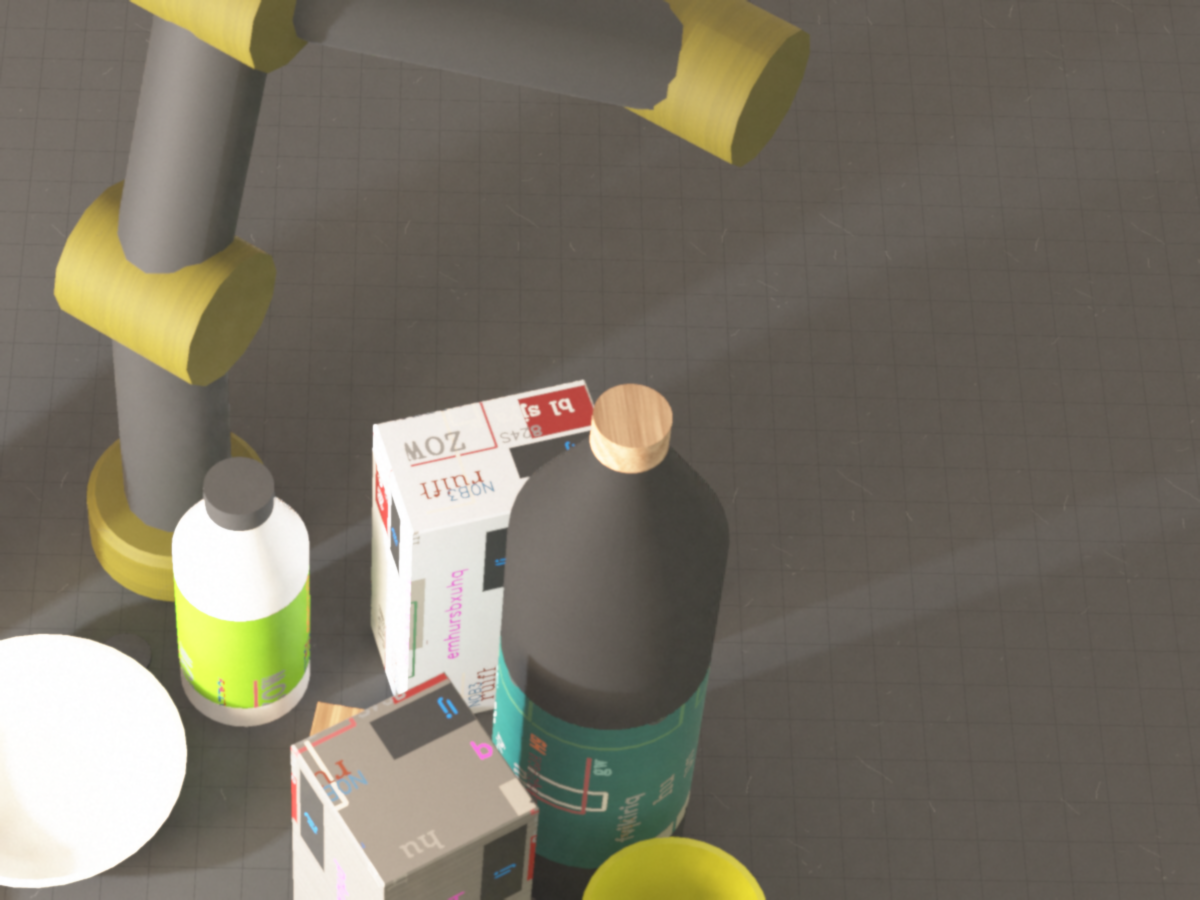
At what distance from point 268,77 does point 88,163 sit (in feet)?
0.353

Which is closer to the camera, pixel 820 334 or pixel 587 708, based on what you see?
pixel 587 708

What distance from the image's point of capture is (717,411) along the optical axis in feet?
5.693

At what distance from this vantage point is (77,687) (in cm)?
160.6

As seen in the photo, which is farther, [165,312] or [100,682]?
[100,682]

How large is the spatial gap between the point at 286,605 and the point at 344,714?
2.76 inches

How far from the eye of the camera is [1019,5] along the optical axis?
1.905 m

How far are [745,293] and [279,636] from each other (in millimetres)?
343

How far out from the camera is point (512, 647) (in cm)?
144.0

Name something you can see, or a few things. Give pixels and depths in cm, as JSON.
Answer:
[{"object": "bottle", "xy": [608, 638], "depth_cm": 138.9}]

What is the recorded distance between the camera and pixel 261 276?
1.518m

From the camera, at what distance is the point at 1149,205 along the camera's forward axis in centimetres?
182.9

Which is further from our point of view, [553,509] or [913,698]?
[913,698]

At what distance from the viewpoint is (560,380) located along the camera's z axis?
1740 millimetres

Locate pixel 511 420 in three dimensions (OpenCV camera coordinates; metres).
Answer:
(-0.038, -0.013, 1.528)

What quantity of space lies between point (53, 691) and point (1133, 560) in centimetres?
51.3

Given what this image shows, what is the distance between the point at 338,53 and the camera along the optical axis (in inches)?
73.05

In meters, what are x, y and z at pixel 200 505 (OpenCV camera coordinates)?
(-0.172, 0.024, 1.537)
